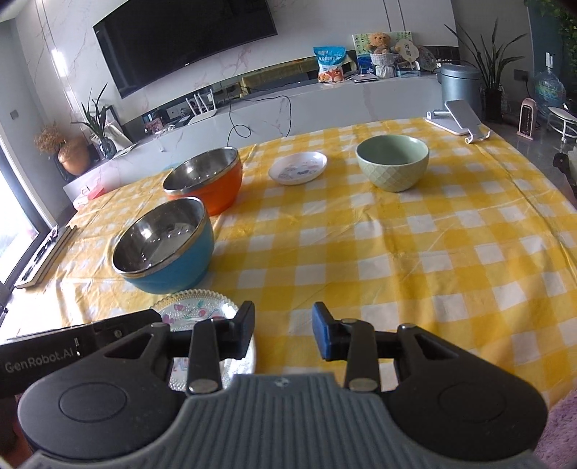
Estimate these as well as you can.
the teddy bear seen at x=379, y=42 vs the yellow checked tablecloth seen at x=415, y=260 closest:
yellow checked tablecloth
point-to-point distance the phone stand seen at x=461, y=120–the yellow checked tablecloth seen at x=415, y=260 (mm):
331
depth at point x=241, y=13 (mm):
1161
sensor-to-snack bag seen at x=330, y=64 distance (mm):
1381
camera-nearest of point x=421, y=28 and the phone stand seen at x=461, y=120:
phone stand seen at x=461, y=120
